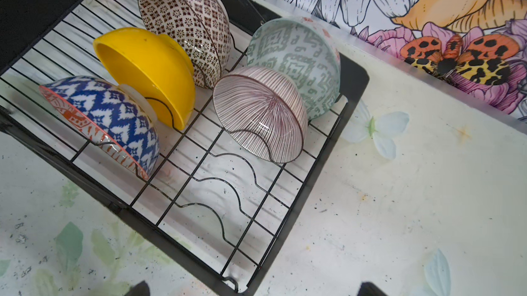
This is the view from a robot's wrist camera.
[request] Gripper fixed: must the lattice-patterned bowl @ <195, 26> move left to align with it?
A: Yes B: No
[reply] B: No
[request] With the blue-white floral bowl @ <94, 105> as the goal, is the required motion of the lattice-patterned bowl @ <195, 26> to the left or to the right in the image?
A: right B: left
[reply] B: left
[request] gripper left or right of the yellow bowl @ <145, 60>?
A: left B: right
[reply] B: right
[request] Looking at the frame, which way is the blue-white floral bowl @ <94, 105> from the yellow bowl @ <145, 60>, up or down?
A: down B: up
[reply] A: down
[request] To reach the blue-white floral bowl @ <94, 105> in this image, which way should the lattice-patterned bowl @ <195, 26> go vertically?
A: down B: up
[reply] A: down
